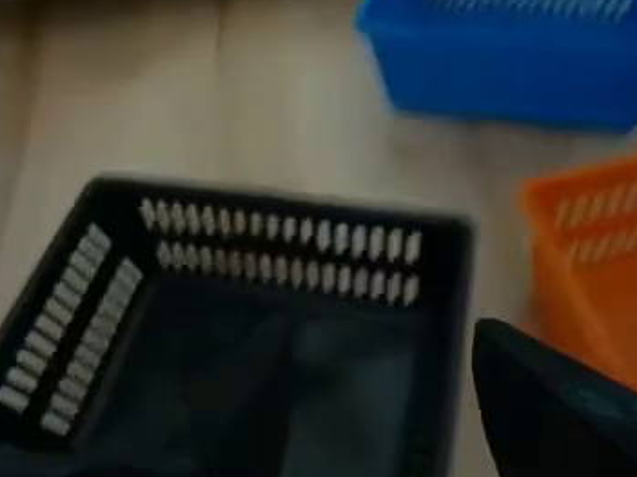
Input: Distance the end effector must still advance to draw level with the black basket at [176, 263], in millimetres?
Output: 149 mm
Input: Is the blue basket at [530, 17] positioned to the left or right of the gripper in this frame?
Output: Right
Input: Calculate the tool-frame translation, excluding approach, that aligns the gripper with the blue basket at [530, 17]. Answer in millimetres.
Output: Right: 104 mm and up: 66 mm
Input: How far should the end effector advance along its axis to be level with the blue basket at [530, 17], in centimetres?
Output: 28.3 cm
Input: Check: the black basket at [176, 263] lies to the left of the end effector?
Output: Yes
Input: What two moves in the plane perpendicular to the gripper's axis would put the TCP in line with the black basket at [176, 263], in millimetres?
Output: Left: 84 mm and down: 42 mm
